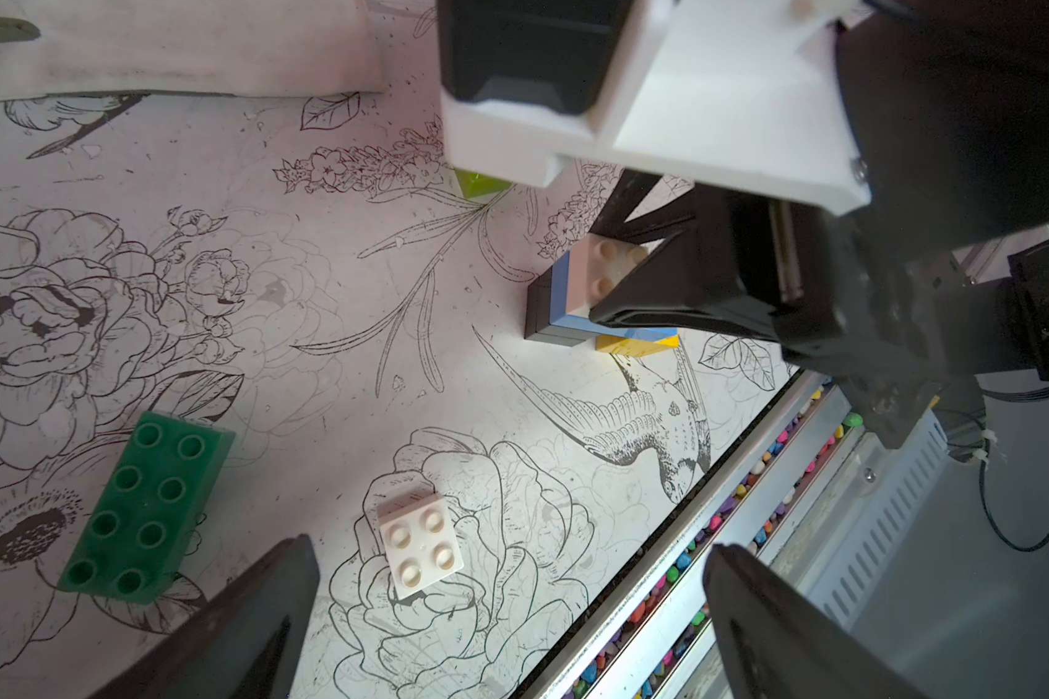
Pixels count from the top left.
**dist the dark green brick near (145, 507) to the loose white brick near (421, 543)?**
Straight line: 10.9 centimetres.

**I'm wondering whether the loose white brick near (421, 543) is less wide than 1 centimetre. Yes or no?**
no

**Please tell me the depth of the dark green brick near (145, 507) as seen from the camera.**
About 16.4 centimetres from the camera.

